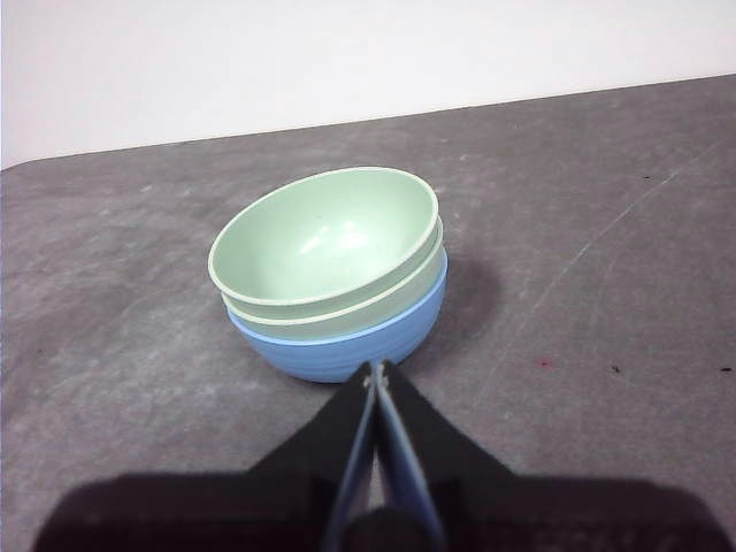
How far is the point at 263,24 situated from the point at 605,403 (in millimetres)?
664

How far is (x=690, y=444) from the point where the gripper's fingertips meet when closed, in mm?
183

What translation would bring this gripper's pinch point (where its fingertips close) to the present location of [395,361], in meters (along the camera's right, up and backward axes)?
(0.010, -0.024, -0.161)

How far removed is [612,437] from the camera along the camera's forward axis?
24.7 cm

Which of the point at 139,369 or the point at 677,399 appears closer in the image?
the point at 677,399

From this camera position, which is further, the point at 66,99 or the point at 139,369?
the point at 66,99

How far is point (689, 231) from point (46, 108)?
945mm

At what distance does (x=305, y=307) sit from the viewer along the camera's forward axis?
0.252 meters

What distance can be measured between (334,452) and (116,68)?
881 millimetres

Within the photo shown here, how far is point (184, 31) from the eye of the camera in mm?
741

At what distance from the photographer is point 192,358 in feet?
1.182

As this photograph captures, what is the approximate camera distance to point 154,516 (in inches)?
2.06

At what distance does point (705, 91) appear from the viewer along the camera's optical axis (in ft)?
1.954

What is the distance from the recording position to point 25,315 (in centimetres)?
46.2

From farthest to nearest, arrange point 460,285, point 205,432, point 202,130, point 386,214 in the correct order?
1. point 202,130
2. point 460,285
3. point 386,214
4. point 205,432

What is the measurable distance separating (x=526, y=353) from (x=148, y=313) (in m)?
0.298

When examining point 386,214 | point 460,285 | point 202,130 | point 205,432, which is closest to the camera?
point 205,432

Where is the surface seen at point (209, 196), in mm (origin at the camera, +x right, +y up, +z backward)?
(-203, 95, -630)

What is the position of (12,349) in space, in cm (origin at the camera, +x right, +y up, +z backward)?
(-29.2, -6.0, -41.6)

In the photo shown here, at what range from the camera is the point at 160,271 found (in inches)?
19.02

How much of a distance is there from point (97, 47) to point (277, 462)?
89.0 centimetres

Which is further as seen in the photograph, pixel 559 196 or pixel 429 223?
pixel 559 196

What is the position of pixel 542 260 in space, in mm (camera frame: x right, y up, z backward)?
(121, 10, -380)

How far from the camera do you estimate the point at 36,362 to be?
0.391 m

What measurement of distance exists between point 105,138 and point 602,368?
34.33 inches

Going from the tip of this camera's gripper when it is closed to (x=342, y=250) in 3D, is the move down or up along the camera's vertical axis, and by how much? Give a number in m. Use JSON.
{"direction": "up", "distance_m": 0.043}

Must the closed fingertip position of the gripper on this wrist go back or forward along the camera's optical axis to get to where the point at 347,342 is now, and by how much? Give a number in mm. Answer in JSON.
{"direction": "forward", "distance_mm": 131}
